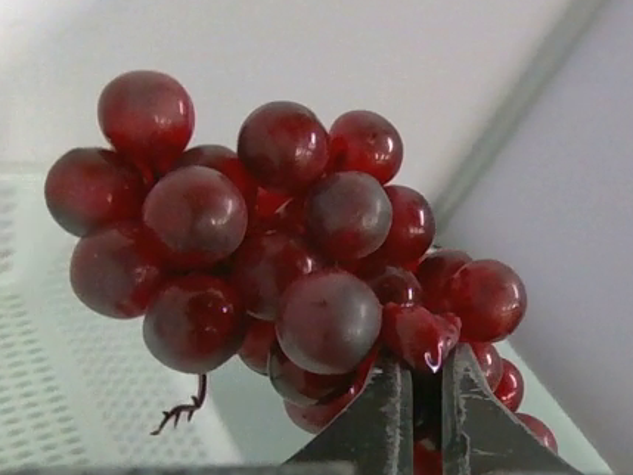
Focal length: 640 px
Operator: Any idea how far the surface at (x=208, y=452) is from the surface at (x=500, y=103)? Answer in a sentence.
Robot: The straight-line distance between the surface at (x=208, y=452) and the surface at (x=500, y=103) is 0.624m.
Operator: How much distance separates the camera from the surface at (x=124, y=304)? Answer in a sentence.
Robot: The surface at (x=124, y=304) has a depth from the camera of 0.145m.
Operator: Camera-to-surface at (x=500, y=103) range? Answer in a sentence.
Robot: The surface at (x=500, y=103) sits 0.855m from the camera.
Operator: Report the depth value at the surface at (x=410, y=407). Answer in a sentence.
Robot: The depth at the surface at (x=410, y=407) is 0.099m.
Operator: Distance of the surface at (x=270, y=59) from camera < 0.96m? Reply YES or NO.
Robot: YES
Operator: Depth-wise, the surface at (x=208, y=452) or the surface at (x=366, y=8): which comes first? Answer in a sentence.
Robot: Between the surface at (x=208, y=452) and the surface at (x=366, y=8), the one more in the foreground is the surface at (x=208, y=452).
